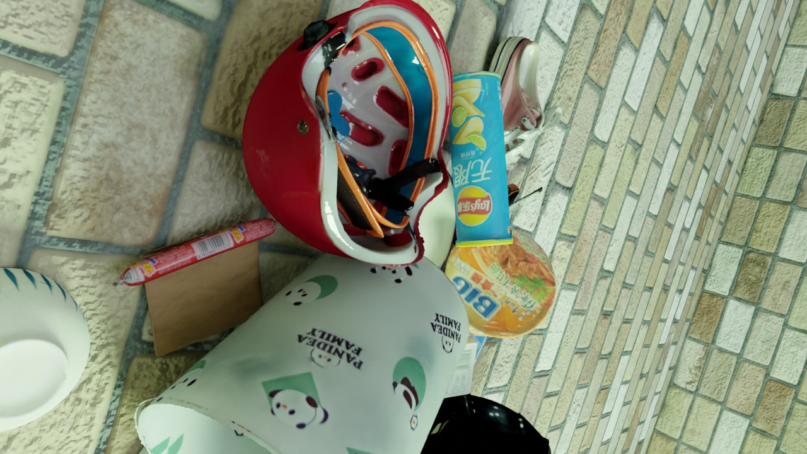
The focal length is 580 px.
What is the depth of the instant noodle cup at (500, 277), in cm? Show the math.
Edge pixels: (491, 245), (517, 337)
True size ≈ 13.3 cm
Apparent size = √((517 - 491)² + (337 - 245)²) = 96 px
Depth = focal length × true size / apparent size = 580 × 13.3 / 96 = 80.4 cm
